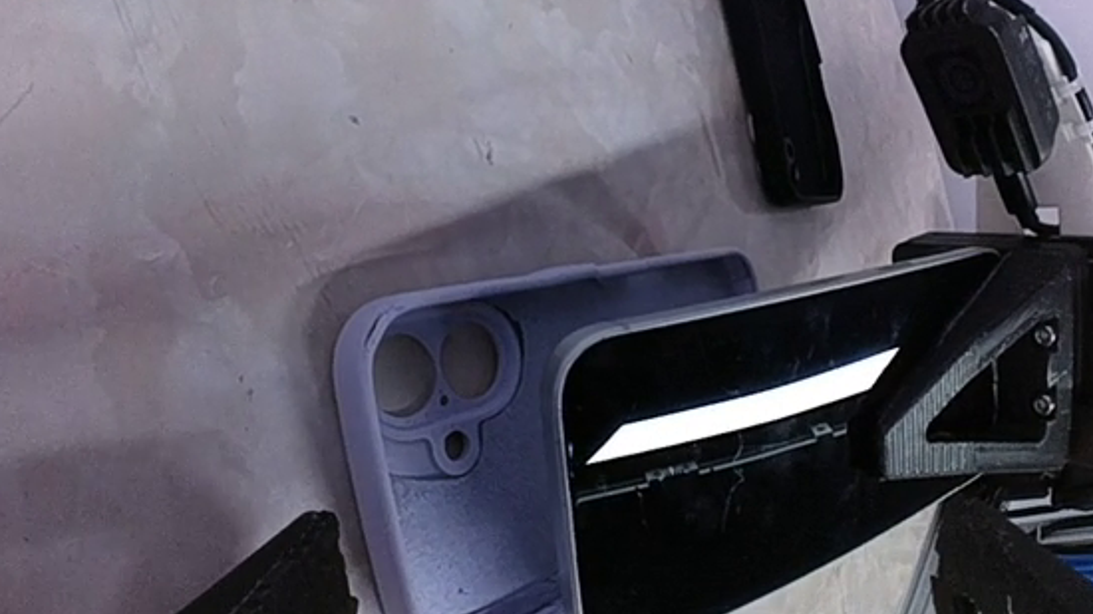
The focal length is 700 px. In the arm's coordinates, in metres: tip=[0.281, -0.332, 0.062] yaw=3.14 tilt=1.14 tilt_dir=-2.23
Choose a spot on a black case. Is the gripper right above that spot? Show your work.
Black case: pixel (764, 6)
Going straight down, the gripper lands at: (425, 524)
Offset right in the image ≈ 0.160 m
Offset up in the image ≈ 0.206 m
Image right, in the arm's axes = (cos(yaw), sin(yaw)) = (cos(3.14), sin(3.14)) = (-1.000, 0.002)
Image up, in the arm's axes = (-sin(yaw), cos(yaw)) = (-0.002, -1.000)
Move = offset right * image right + offset up * image up = 0.160 * (-1.000, 0.002) + 0.206 * (-0.002, -1.000) = (-0.160, -0.206) m
Target = tip + move = (0.281, -0.332) + (-0.160, -0.206) = (0.121, -0.538) m
Length of the move = sqrt((-0.160)^2 + (-0.206)^2) = 0.261 m
Lined up (within 0.02 m)? 0.261 >= 0.02, so no
